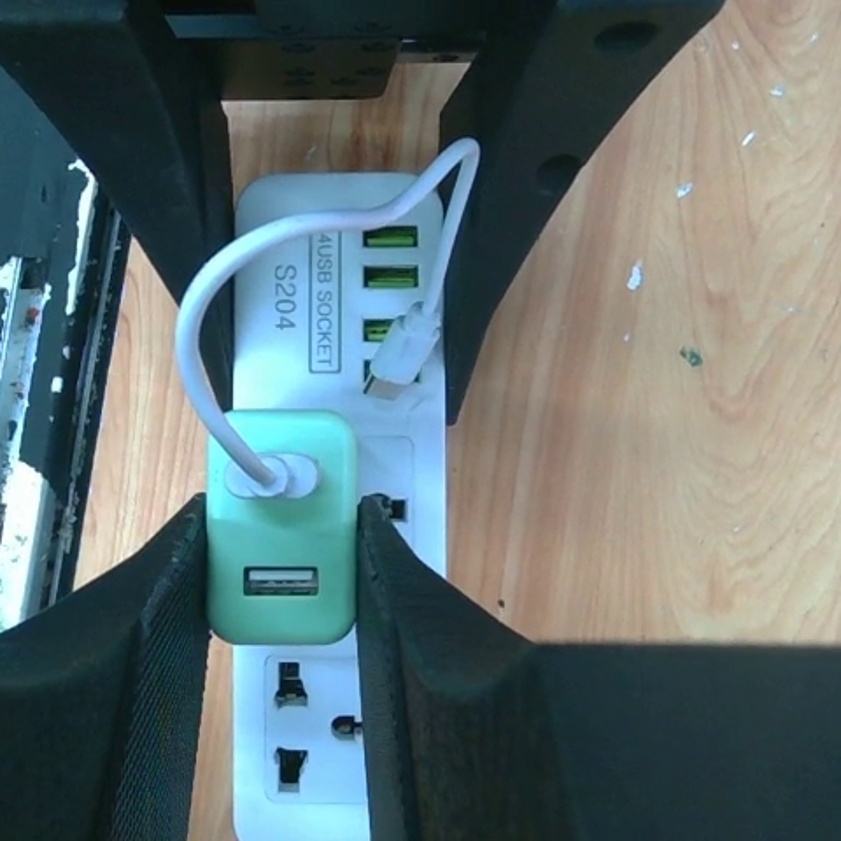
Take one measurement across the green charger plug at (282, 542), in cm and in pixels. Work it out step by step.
Physical span ≈ 3.9 cm
Edge pixels: (282, 410), (282, 643)
Span in the image = 643 − 410 = 233 px
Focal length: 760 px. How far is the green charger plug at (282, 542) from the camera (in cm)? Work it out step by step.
Depth = focal length × physical span / span in the image = 760 × 3.9 / 233 = 12.7 cm
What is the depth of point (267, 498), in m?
0.13
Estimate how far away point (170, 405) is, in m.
0.21
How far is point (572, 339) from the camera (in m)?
0.20
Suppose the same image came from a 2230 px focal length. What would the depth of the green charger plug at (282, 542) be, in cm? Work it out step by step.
Depth = focal length × physical span / span in the image = 2230 × 3.9 / 233 = 37.3 cm
